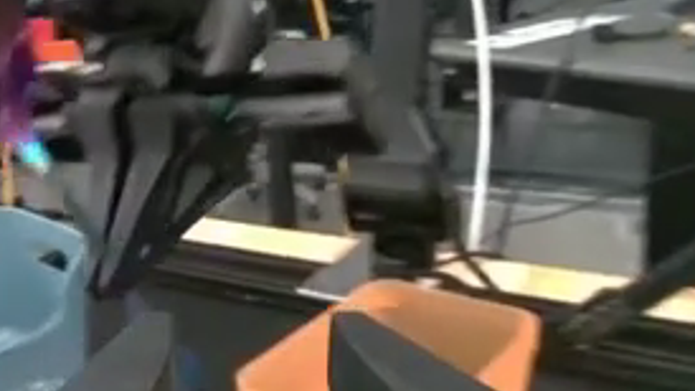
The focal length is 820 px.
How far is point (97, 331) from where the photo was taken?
0.725 metres

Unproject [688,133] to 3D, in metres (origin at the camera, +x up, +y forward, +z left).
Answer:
(0.068, 0.999, -0.364)

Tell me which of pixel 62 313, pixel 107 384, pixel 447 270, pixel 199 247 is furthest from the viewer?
pixel 199 247

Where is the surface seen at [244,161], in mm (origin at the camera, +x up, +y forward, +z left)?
(14, 338, 43)

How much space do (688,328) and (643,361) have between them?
0.067 meters

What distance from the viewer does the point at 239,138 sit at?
0.328 metres

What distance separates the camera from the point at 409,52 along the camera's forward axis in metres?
0.632

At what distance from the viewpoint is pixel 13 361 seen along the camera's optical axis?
55.1 cm

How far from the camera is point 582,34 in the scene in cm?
121.3

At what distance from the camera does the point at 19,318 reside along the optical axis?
28.01 inches

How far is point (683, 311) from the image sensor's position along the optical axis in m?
0.739

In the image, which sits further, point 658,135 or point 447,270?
point 658,135

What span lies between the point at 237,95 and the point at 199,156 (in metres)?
0.029

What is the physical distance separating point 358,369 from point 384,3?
0.565 meters

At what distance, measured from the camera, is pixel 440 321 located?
63.2cm

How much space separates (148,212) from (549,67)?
0.863 m

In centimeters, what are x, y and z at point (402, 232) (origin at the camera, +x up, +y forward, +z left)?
(-3.0, 69.0, -4.0)

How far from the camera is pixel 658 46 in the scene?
1.129m

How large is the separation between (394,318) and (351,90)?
34.9cm

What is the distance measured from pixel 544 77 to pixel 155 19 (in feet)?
2.816

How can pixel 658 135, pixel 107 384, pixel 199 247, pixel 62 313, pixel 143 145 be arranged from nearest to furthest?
pixel 107 384 < pixel 143 145 < pixel 62 313 < pixel 199 247 < pixel 658 135

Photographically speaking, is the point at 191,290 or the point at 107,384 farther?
the point at 191,290

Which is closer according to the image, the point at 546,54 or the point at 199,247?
the point at 199,247
